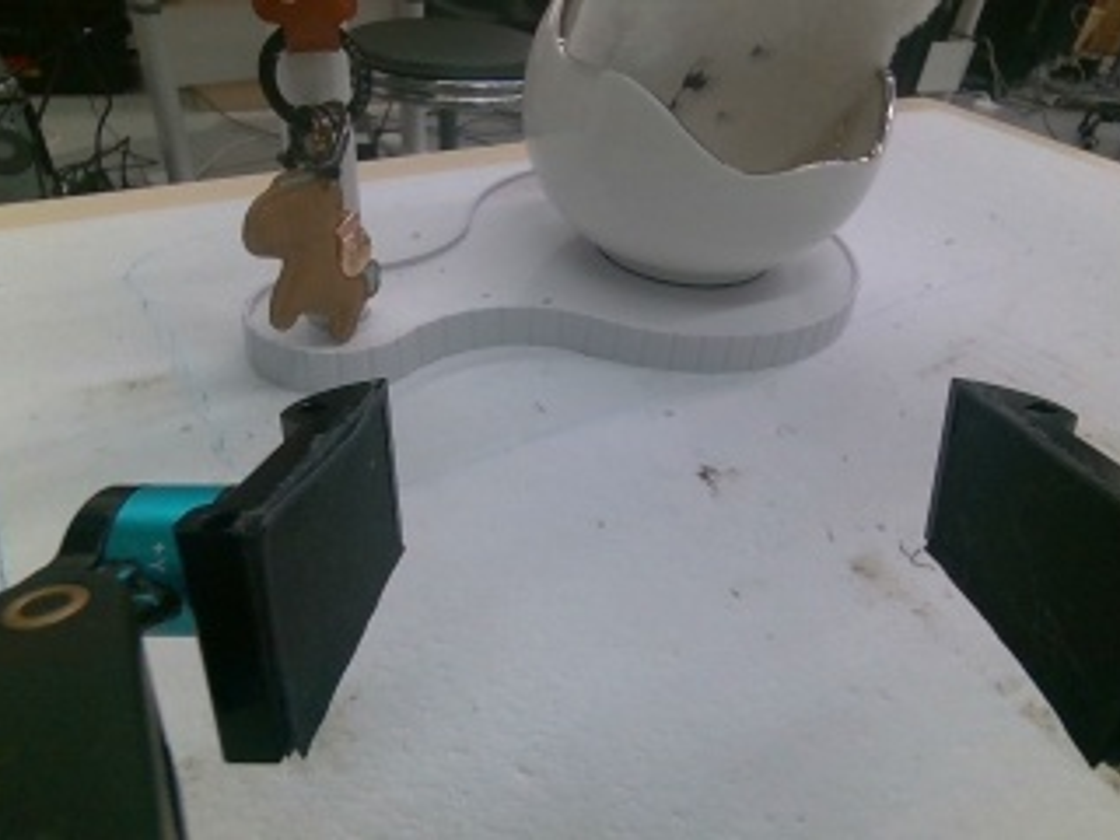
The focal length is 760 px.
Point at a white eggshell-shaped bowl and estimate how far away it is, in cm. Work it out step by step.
Location: (698, 222)
Edges: (526, 121), (861, 196)
Size in the image = √((861 - 526)² + (196 - 121)²) = 343 px
Actual size ≈ 12.2 cm
Depth = focal length × actual size / size in the image = 760 × 12.2 / 343 = 27.0 cm
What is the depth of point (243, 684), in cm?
7.1
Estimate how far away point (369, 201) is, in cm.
34.1
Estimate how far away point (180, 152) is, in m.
1.58
